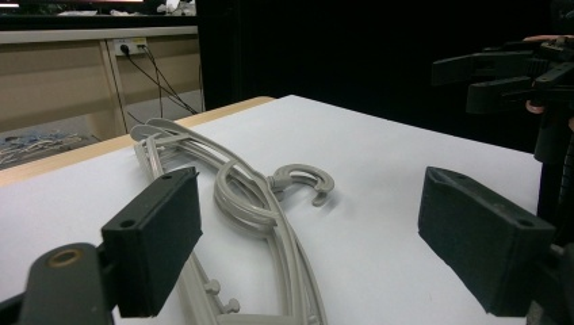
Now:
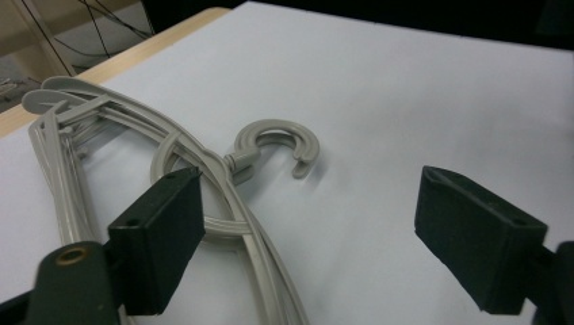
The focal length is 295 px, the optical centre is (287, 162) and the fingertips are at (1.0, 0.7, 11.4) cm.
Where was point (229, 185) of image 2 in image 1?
[269, 191]
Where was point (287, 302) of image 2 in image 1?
[306, 279]
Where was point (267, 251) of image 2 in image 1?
[293, 236]
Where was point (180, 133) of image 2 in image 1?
[237, 161]
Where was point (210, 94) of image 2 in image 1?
[257, 146]
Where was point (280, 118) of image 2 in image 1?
[307, 164]
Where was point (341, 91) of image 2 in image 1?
[355, 158]
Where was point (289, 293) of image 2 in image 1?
[307, 271]
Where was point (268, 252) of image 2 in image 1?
[294, 237]
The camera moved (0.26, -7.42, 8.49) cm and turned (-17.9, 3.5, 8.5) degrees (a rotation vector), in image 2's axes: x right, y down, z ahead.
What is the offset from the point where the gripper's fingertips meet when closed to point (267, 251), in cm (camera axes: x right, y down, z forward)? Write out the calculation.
In image 1: (293, 236)
Lens distortion: small
With the camera's turn undone = (293, 236) rotated by (17.9, -3.5, -8.5) degrees = (279, 142)
Shift in y = 142 - 251 = -109 px
Pixels from centre = 142 - 162 = -20 px
Depth = (focal length * move down - pixels from centre * move ahead) / shift = (295 * (-7.42) - (-20) * 8.49) / (-109) = (-2188.9 - (-169.8)) / (-109) = -2019.1 / (-109) = 18.5 cm
Right of the camera = (x - centre x) * depth / focal length = (267 - 287) * 18.5 / 295 = -1.3 cm
Down from the camera = (y - centre y) * depth / focal length = (251 - 162) * 18.5 / 295 = 5.6 cm
From the fingertips = (right, down, depth) - fingertips = (-1.3, 5.6, 18.5) - (1.0, 0.7, 11.4) = (-2.3, 4.9, 7.1) cm
Between the fingers? no
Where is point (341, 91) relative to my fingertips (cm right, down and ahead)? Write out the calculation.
In image 1: (355, 158)
Lens distortion: small
With the camera's turn undone = (355, 158) rotated by (17.9, -3.5, -8.5) degrees = (331, 54)
Shift in y = 54 - 91 = -37 px
Pixels from centre = 54 - 162 = -108 px
Depth = (focal length * move down - pixels from centre * move ahead) / shift = (295 * (-7.42) - (-108) * 8.49) / (-37) = (-2188.9 - (-916.92)) / (-37) = -1271.98 / (-37) = 34.4 cm
Right of the camera = (x - centre x) * depth / focal length = (341 - 287) * 34.4 / 295 = 6.3 cm
Down from the camera = (y - centre y) * depth / focal length = (91 - 162) * 34.4 / 295 = -8.3 cm
From the fingertips = (right, down, depth) - fingertips = (6.3, -8.3, 34.4) - (1.0, 0.7, 11.4) = (5.3, -9.0, 23.0) cm
Between the fingers? no
